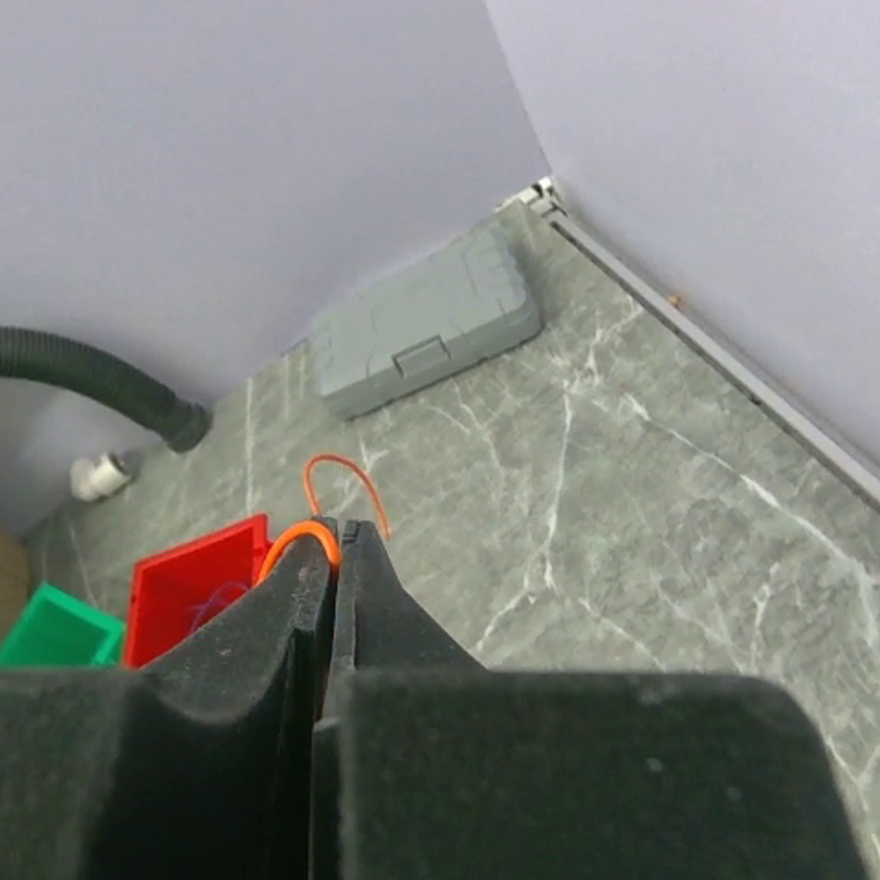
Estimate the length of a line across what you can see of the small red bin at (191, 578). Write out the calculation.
Actual size ≈ 12.3 cm
Edge pixels: (129, 621), (266, 530)
Apparent size = sqrt((266 - 129)^2 + (621 - 530)^2) = 164 px
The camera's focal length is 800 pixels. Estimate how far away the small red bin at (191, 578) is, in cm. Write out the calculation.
Distance = focal length * actual size / apparent size = 800 * 12.3 / 164 = 60.0 cm
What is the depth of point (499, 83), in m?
0.714
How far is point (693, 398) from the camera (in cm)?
56.4
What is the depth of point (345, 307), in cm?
73.7
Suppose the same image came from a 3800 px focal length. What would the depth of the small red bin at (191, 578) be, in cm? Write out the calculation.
Distance = focal length * actual size / apparent size = 3800 * 12.3 / 164 = 285.0 cm
